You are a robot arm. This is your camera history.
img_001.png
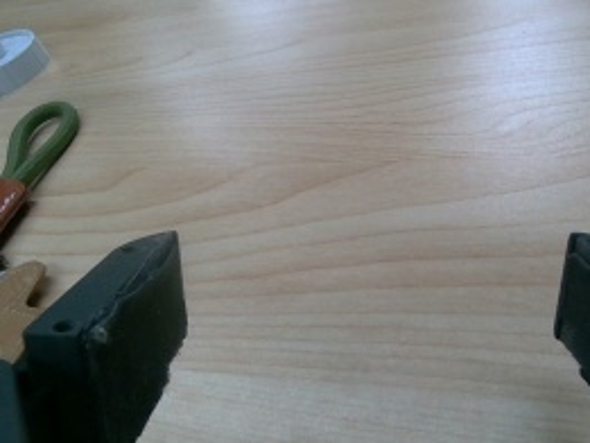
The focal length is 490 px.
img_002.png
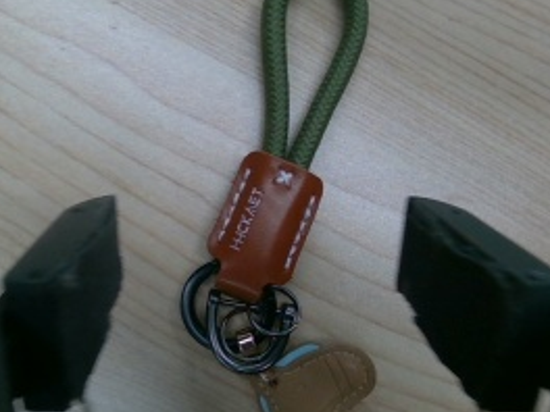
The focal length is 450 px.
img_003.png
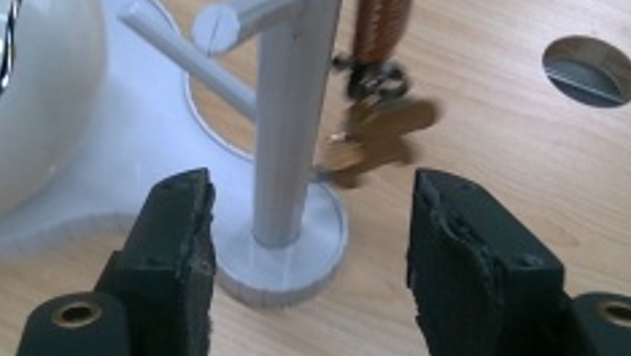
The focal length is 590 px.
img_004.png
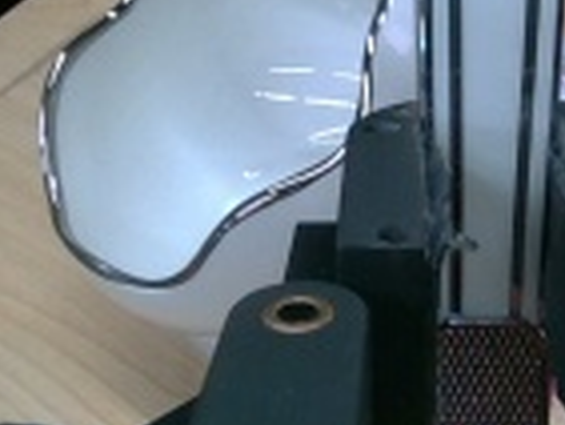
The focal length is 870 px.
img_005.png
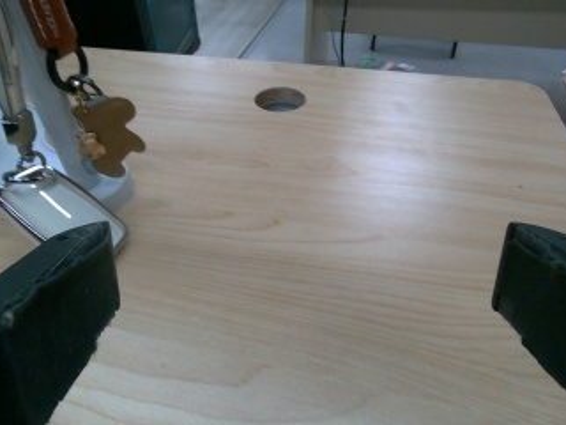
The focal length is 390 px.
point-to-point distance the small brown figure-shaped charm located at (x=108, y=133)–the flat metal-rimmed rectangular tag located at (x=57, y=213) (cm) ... 5.9
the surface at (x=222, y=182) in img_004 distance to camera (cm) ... 31.5
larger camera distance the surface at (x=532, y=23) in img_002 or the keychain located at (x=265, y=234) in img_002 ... surface at (x=532, y=23) in img_002
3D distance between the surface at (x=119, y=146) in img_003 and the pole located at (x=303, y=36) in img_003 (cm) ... 13.8
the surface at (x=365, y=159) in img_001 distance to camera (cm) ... 18.2
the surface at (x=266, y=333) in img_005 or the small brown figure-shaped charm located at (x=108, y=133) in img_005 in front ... surface at (x=266, y=333) in img_005
